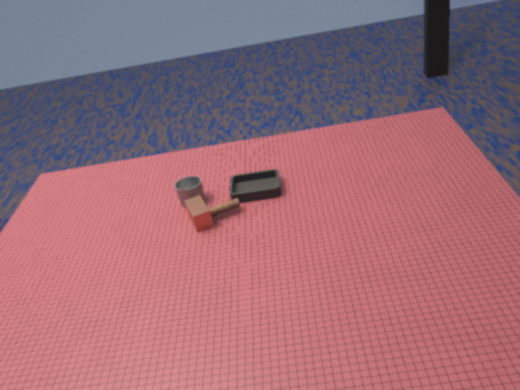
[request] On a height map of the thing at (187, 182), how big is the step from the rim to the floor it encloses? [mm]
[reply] 44
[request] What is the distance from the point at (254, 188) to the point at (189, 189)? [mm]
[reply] 138
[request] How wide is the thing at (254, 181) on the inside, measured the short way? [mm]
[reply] 71
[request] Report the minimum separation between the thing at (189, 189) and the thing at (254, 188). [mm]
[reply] 56
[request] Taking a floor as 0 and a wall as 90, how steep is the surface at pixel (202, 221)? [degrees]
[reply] 90
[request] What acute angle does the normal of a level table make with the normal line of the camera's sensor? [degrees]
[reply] 58
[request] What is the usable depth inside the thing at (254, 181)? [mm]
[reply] 18
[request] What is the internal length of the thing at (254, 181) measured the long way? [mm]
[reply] 94
